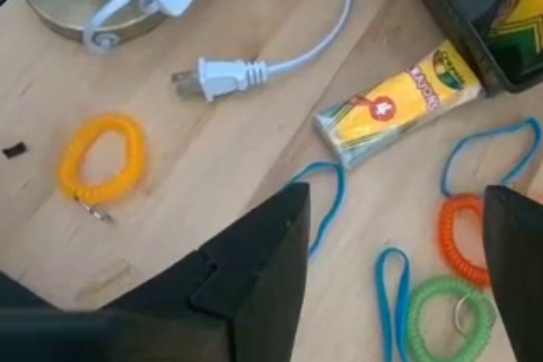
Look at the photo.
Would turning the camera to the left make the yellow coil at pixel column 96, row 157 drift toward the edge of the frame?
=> no
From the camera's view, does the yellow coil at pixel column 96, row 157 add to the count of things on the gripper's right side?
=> no
